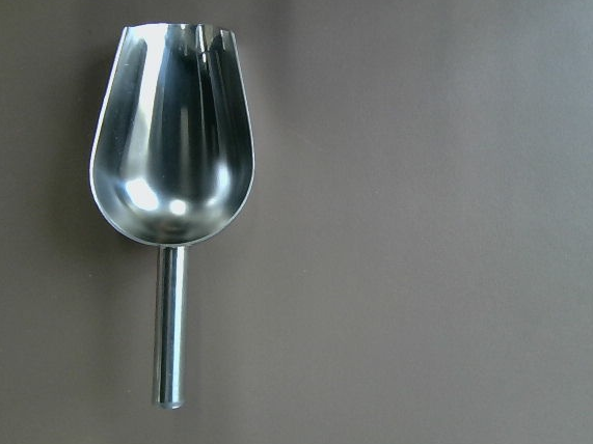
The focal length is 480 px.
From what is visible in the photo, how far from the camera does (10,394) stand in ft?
1.084

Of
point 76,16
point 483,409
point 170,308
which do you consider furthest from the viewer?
point 483,409

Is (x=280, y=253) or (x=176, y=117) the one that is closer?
(x=176, y=117)

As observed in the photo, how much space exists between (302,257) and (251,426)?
12.3 cm

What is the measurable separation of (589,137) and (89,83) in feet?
1.092

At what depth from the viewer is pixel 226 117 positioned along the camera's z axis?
0.289 meters

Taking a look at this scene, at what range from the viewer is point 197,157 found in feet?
0.949

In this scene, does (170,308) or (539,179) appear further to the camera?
(539,179)

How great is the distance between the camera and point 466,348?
1.079 feet

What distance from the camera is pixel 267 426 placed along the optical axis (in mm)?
333

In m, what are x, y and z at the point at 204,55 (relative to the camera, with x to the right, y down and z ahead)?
(-0.056, -0.101, 0.290)

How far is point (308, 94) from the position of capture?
316mm

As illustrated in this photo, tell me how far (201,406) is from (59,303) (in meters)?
0.119

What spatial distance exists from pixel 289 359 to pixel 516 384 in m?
0.158

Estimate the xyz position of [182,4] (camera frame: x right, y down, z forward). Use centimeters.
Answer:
(-7.4, -14.2, 31.1)

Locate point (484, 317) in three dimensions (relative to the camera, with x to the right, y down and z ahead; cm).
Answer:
(12.8, 6.5, 32.7)

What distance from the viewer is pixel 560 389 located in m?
0.331

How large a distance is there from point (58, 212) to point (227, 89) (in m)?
0.142

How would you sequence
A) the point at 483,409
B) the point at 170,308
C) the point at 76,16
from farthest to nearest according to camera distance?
1. the point at 483,409
2. the point at 76,16
3. the point at 170,308

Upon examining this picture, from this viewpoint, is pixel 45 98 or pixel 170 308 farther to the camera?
pixel 45 98

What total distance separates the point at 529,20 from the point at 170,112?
239 mm

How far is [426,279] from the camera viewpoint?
0.325 meters

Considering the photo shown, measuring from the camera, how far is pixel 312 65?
31.4cm
